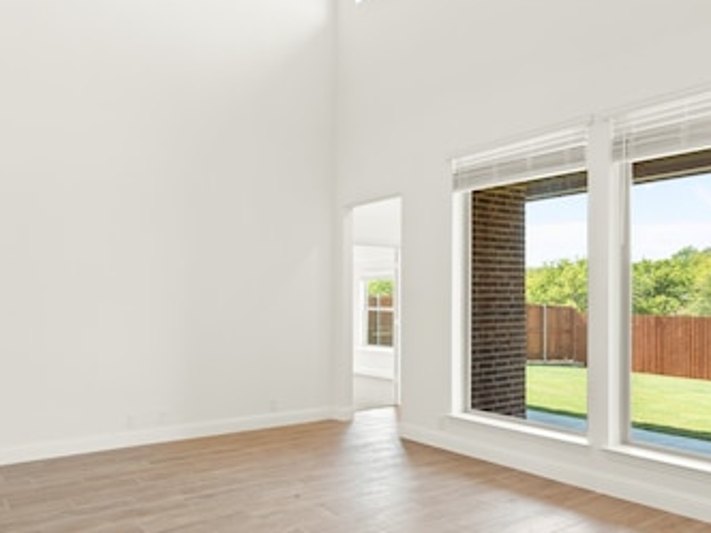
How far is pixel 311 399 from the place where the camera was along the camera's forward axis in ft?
19.3

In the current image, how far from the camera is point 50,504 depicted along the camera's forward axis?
10.4 feet

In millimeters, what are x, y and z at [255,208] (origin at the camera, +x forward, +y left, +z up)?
(5555, 999, 549)

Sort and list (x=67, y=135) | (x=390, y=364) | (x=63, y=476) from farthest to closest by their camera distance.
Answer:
(x=390, y=364) → (x=67, y=135) → (x=63, y=476)

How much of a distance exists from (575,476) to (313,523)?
77.0 inches

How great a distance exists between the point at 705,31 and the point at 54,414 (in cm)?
498

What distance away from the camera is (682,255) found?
4.05 metres

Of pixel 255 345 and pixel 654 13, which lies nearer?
pixel 654 13

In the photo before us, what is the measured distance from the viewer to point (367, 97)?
591 cm

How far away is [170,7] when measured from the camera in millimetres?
5034

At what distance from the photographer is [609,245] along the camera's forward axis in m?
4.17

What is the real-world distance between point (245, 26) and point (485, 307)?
11.2 ft

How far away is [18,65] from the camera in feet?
13.6

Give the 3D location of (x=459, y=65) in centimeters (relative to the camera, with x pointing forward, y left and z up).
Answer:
(507, -78, 162)

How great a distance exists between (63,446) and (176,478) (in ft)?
3.66

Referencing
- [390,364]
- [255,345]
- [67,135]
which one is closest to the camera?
[67,135]

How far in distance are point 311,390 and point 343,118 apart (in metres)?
2.83

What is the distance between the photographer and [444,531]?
3157mm

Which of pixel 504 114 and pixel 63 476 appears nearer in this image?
pixel 63 476

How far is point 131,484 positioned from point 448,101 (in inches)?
154

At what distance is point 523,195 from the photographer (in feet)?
16.3

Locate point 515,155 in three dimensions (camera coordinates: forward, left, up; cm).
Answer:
(475, -115, 83)

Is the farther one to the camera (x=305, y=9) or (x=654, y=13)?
(x=305, y=9)
